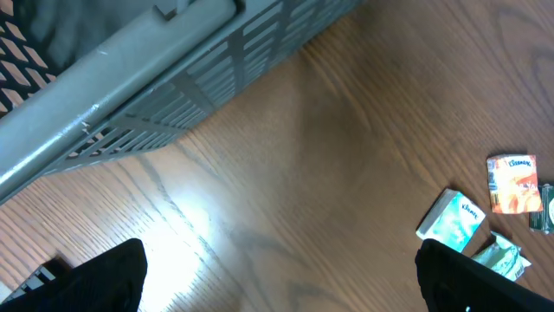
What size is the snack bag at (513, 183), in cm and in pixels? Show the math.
Real size: about 7.4 cm
Endpoints: (511, 155), (517, 213)
Apparent size = sqrt((517 - 511)^2 + (213 - 155)^2) = 58 px
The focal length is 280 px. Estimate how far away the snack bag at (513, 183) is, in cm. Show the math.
Depth = focal length * real size / apparent size = 280 * 7.4 / 58 = 35.7 cm
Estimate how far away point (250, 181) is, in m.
0.351
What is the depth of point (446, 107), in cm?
37.7
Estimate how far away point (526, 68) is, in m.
0.389
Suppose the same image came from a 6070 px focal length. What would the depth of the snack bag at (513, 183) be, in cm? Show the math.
Depth = focal length * real size / apparent size = 6070 * 7.4 / 58 = 774.4 cm
